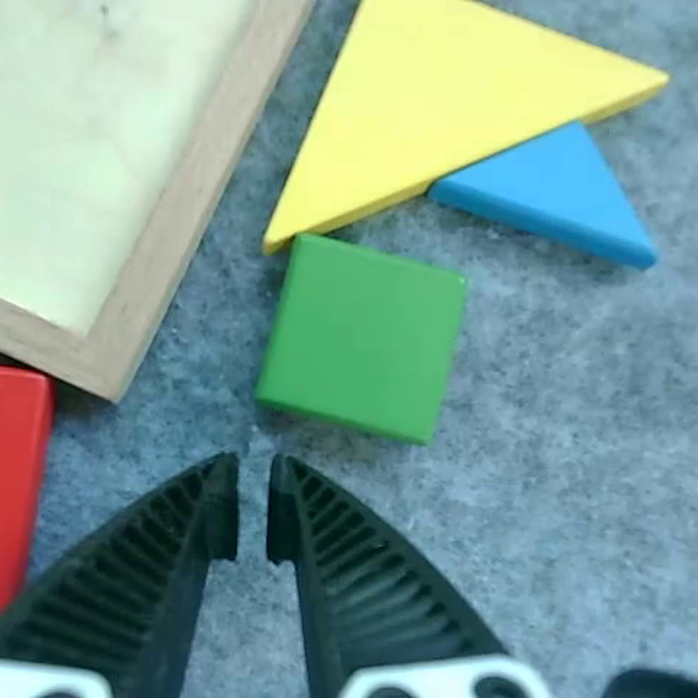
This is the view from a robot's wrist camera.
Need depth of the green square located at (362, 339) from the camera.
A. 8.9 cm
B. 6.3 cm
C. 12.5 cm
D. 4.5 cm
C

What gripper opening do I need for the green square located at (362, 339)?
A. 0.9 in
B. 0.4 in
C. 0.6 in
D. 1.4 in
D

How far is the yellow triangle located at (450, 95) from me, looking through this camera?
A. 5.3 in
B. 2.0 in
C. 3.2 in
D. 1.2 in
A

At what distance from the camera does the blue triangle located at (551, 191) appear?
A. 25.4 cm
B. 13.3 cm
B

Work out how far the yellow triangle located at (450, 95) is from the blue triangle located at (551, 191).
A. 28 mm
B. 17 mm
A

